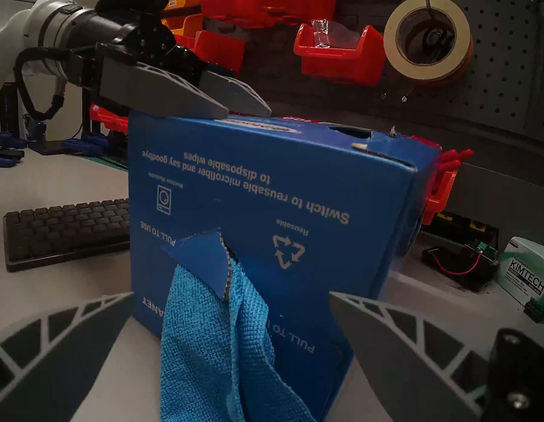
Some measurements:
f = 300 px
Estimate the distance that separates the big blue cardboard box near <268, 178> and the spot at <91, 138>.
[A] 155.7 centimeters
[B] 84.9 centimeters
[B] 84.9 centimeters
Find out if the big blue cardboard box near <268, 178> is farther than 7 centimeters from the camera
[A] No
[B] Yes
[B] Yes
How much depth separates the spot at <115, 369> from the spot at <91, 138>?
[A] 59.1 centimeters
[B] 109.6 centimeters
[A] 59.1 centimeters
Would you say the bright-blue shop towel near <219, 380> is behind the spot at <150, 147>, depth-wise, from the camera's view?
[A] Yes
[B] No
[B] No
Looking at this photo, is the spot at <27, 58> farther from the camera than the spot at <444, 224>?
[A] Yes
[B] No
[B] No
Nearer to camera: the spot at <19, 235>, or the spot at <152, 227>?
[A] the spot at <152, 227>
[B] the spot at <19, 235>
[A] the spot at <152, 227>
